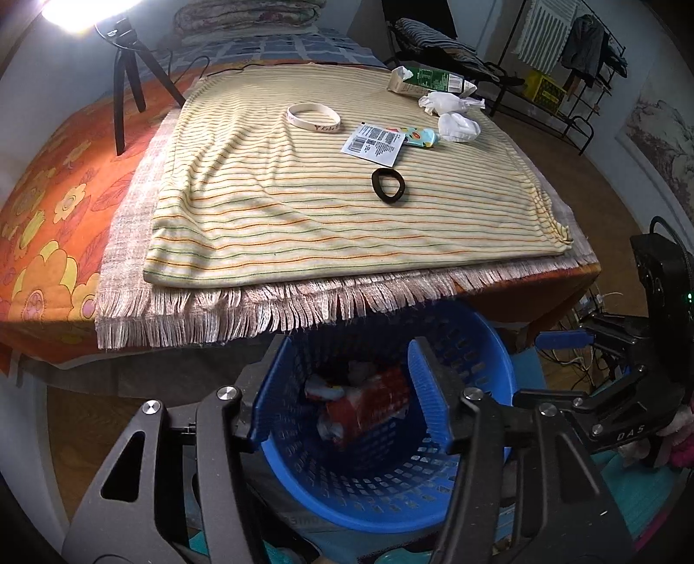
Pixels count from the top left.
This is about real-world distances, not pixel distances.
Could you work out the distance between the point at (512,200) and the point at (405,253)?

21.1 cm

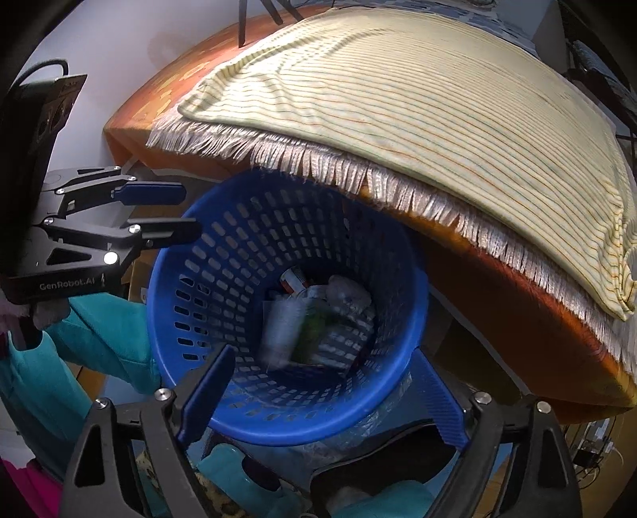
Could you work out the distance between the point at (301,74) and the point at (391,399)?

45.8 cm

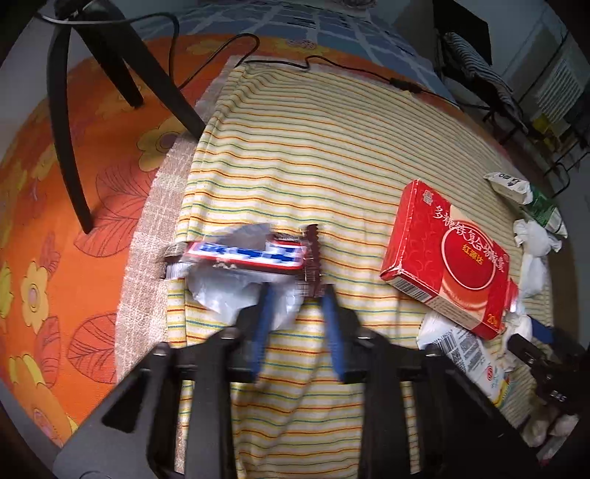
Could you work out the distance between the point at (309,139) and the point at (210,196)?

9.3 cm

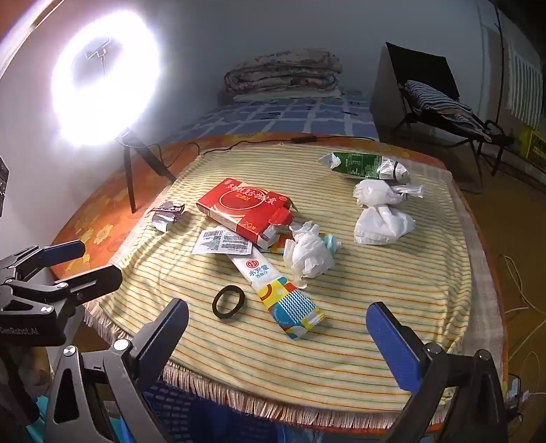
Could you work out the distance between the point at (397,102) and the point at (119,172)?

193.7 cm

